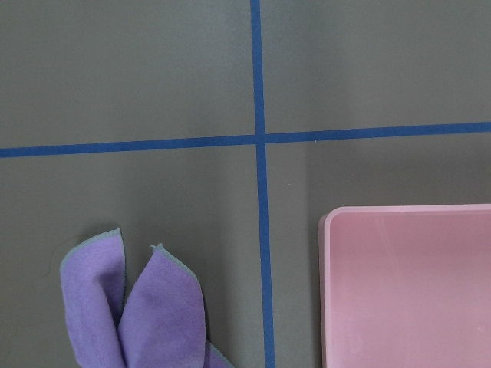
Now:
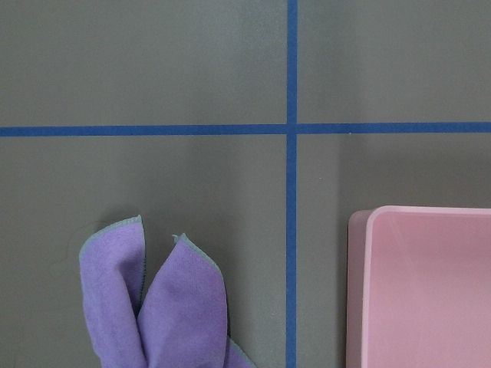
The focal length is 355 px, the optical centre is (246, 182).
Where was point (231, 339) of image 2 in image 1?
[210, 343]
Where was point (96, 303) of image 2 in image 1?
[76, 314]
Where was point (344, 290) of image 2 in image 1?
[317, 291]
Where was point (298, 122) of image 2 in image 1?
[266, 132]
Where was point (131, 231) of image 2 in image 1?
[110, 244]
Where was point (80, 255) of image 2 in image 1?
[61, 269]
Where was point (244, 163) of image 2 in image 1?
[217, 173]
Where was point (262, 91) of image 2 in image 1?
[231, 104]
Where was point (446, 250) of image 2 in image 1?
[412, 248]
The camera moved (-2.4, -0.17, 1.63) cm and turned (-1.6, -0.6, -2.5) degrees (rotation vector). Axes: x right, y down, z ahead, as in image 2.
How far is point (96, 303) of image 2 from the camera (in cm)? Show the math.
Same point in image 1: (76, 314)
Lens distortion: small
Corrected for the turn = (76, 314) rotated by (1.6, 0.6, 2.5) degrees = (77, 295)
Parallax in x = 77 - 96 = -19 px
Pixels from centre = 77 - 246 = -169 px
Depth = (focal length · move right - pixels from centre · move ahead) / parallax = (355 · (-2.4) - (-169) · 1.63) / (-19) = (-852 - (-275.47)) / (-19) = -576.53 / (-19) = 30.3 cm
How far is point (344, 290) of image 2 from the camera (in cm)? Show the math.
Same point in image 1: (317, 291)
Lens distortion: small
Corrected for the turn = (317, 291) rotated by (1.6, 0.6, 2.5) degrees = (316, 284)
Parallax in x = 316 - 344 = -28 px
Pixels from centre = 316 - 246 = 70 px
Depth = (focal length · move right - pixels from centre · move ahead) / parallax = (355 · (-2.4) - 70 · 1.63) / (-28) = (-852 - 114.1) / (-28) = -966.1 / (-28) = 34.5 cm
